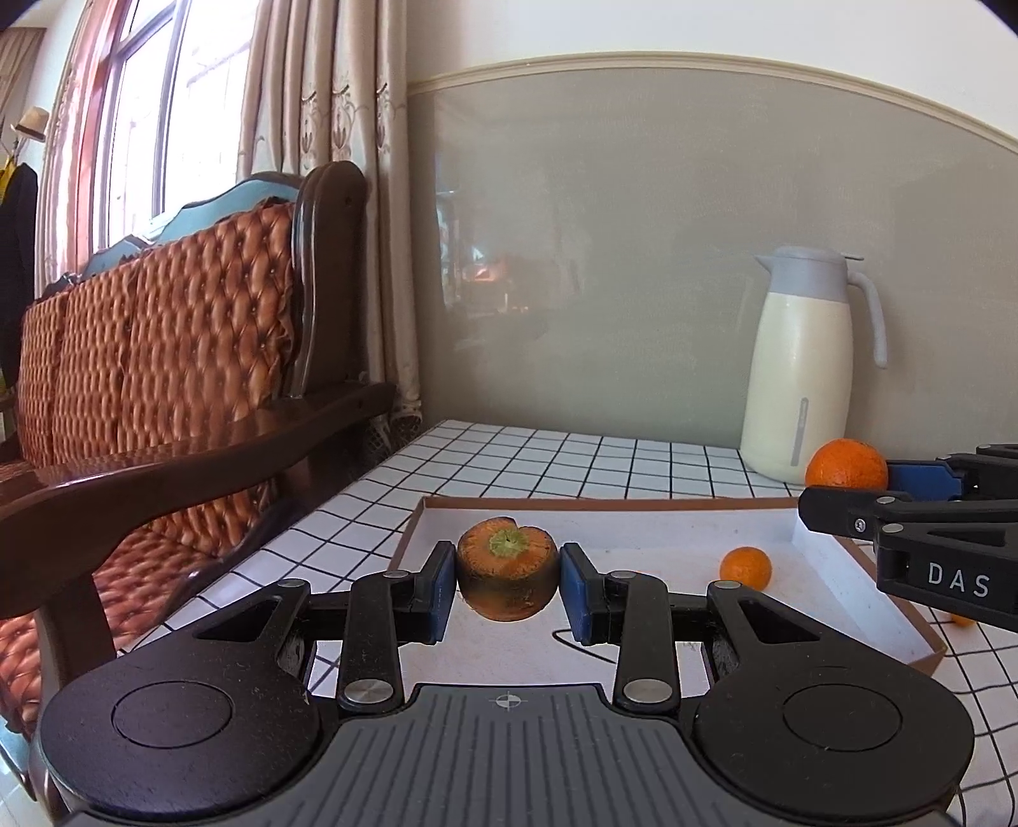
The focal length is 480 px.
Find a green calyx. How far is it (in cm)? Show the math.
Location: (507, 541)
Edges: (488, 544), (527, 542)
Size in pixels = sqrt((527 - 488)^2 + (544 - 542)^2) = 39 px
Physical size ≈ 1.2 cm
Distance from the camera = focal length * physical size / size in pixels = 480 * 1.2 / 39 = 14.8 cm
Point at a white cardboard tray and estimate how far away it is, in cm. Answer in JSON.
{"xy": [676, 541], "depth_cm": 37.5}
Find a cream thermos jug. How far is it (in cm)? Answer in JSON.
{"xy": [800, 375], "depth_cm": 45.5}
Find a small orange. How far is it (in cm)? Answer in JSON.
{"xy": [843, 463], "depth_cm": 16.4}
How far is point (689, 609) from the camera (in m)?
0.090
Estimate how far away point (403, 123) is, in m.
0.605
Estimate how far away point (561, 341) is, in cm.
68.4
